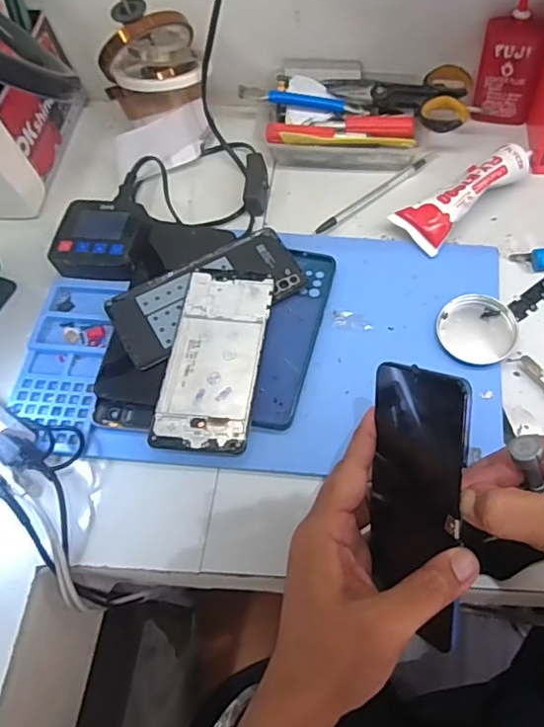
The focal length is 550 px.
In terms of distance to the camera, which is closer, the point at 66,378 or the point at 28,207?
the point at 66,378

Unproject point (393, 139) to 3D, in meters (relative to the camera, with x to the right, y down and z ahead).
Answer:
(0.121, -0.215, 0.515)

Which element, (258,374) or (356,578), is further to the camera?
(258,374)

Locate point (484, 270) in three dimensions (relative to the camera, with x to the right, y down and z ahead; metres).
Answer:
(0.187, -0.082, 0.452)

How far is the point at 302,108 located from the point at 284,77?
42 mm

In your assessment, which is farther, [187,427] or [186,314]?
[186,314]

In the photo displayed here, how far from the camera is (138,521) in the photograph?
0.426 metres

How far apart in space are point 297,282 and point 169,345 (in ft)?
0.382

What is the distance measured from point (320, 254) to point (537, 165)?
234 mm

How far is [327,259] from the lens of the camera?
48.3cm

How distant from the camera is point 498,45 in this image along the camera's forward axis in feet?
1.564

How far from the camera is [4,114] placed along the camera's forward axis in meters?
0.525

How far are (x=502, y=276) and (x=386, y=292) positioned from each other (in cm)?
10.6

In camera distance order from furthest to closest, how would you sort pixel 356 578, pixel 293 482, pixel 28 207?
pixel 28 207, pixel 293 482, pixel 356 578

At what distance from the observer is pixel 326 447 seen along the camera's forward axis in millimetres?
414

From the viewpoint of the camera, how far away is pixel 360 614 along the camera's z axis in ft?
0.851

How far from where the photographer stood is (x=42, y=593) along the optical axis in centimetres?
42.9

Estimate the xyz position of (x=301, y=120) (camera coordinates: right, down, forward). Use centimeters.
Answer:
(3.6, -24.4, 55.4)

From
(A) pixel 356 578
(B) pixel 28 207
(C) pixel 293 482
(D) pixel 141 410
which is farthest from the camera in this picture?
(B) pixel 28 207

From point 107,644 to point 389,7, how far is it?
109.4cm

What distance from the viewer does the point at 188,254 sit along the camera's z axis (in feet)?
2.072

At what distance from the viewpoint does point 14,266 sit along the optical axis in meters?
0.545

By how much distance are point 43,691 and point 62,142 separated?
494mm
